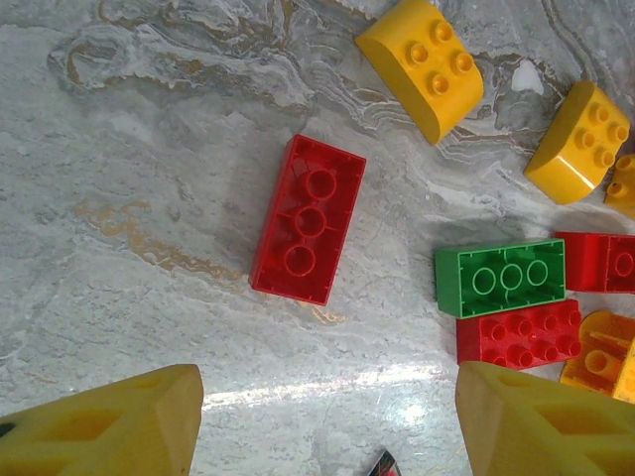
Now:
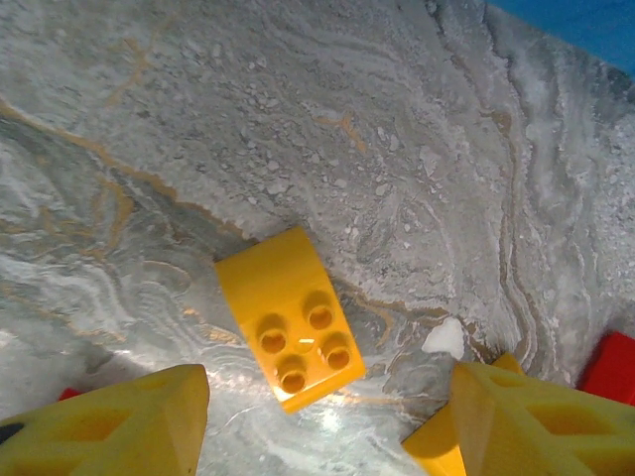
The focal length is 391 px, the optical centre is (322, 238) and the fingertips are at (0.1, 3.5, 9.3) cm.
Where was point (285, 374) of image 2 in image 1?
[433, 78]
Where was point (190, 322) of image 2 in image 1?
[349, 89]
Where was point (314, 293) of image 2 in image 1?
[434, 21]
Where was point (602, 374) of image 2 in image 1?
out of view
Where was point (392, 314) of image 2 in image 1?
[482, 63]
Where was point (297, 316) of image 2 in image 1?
[428, 39]
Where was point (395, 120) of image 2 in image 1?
out of view
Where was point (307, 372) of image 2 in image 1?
[447, 80]
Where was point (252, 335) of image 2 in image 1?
[403, 57]
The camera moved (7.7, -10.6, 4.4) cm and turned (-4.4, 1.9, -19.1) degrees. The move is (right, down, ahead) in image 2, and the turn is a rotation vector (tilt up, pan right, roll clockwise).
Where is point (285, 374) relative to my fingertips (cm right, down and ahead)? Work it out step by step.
In image 1: (433, 78)
Lens distortion: small
With the camera's turn undone = (433, 78) rotated by (4.4, -1.9, 19.1) degrees = (475, 89)
Parallax in y = 89 - 374 = -285 px
Pixels from centre = 89 - 238 = -149 px
Depth = (focal length * move down - pixels from centre * move ahead) / parallax = (391 * (-10.6) - (-149) * 4.4) / (-285) = (-4144.6 - (-655.6)) / (-285) = -3489 / (-285) = 12.2 cm
Right of the camera = (x - centre x) * depth / focal length = (285 - 322) * 12.2 / 391 = -1.2 cm
Down from the camera = (y - centre y) * depth / focal length = (374 - 238) * 12.2 / 391 = 4.2 cm
From the fingertips = (right, down, depth) - fingertips = (-1.2, 4.2, 12.2) - (0.1, 3.5, 9.3) = (-1.3, 0.7, 2.9) cm
Between the fingers? no
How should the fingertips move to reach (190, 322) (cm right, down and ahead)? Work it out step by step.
In image 1: (349, 89)
Lens distortion: small
With the camera's turn undone = (349, 89) rotated by (4.4, -1.9, 19.1) degrees = (390, 70)
Parallax in y = 70 - 322 = -252 px
Pixels from centre = 70 - 238 = -168 px
Depth = (focal length * move down - pixels from centre * move ahead) / parallax = (391 * (-10.6) - (-168) * 4.4) / (-252) = (-4144.6 - (-739.2)) / (-252) = -3405.4 / (-252) = 13.5 cm
Right of the camera = (x - centre x) * depth / focal length = (190 - 322) * 13.5 / 391 = -4.6 cm
Down from the camera = (y - centre y) * depth / focal length = (322 - 238) * 13.5 / 391 = 2.9 cm
From the fingertips = (right, down, depth) - fingertips = (-4.6, 2.9, 13.5) - (0.1, 3.5, 9.3) = (-4.7, -0.6, 4.2) cm
Between the fingers? no
